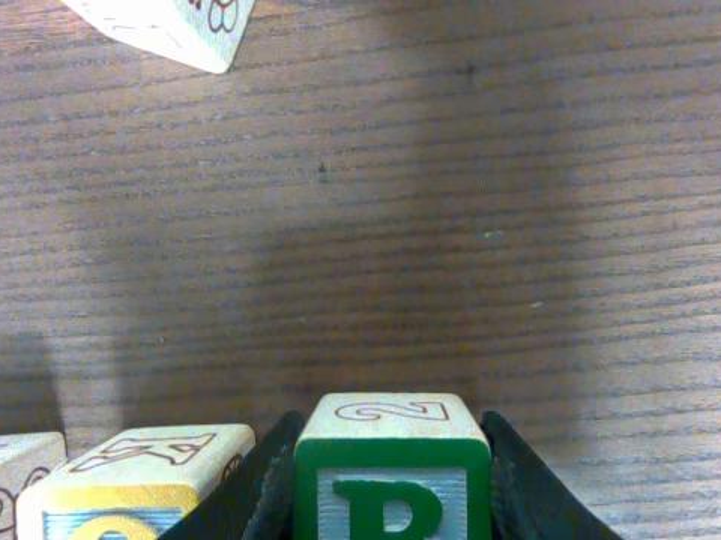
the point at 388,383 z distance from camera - 10.4 centimetres.
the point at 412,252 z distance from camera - 10.3 centimetres.
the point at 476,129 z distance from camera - 10.2 centimetres.
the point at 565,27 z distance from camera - 10.0 centimetres.
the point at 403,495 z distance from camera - 7.0 centimetres.
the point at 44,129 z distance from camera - 11.0 centimetres.
